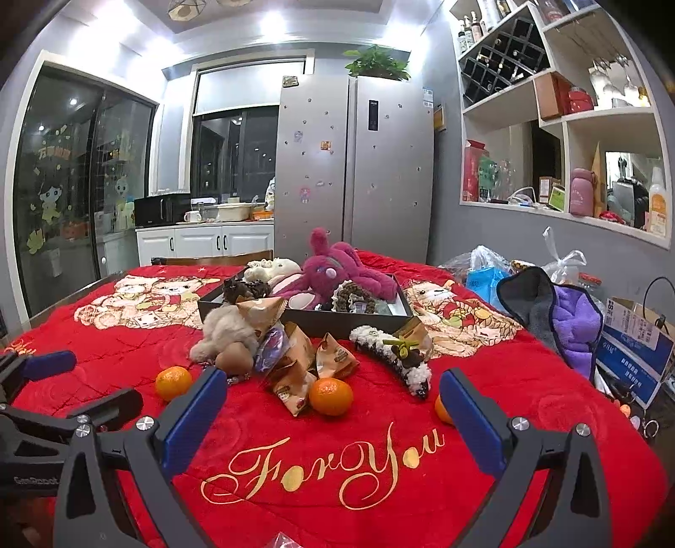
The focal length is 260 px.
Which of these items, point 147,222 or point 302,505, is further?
point 147,222

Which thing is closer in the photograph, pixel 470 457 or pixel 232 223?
pixel 470 457

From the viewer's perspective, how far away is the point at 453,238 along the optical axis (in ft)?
4.05

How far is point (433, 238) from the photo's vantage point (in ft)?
4.77

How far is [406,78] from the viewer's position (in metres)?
1.24

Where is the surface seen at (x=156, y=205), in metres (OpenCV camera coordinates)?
(-1.432, -0.703, 1.680)

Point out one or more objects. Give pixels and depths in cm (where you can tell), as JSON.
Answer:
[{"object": "cardboard box", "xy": [637, 350]}, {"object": "magenta plush", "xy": [338, 270], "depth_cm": 41.6}, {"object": "white plush", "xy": [274, 268], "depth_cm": 44.4}, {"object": "dark tray", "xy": [338, 323], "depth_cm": 33.8}, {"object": "furry hair clip", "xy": [395, 365], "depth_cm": 27.1}, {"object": "red blanket", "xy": [321, 468], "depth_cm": 15.7}]

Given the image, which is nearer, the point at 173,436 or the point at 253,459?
the point at 173,436

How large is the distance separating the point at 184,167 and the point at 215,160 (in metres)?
0.31

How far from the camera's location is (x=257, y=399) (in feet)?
0.74

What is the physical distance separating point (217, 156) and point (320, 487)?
2.60 m

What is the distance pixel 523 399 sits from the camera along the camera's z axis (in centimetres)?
20.9

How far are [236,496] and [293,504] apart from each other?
0.04 metres

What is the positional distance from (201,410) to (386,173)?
1.45 m

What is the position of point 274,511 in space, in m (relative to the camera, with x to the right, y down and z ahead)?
(-0.038, 0.142, 0.120)

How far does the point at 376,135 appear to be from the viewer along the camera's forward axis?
1.23 m

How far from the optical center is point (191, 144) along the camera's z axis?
6.333 ft

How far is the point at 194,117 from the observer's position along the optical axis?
71.55 inches
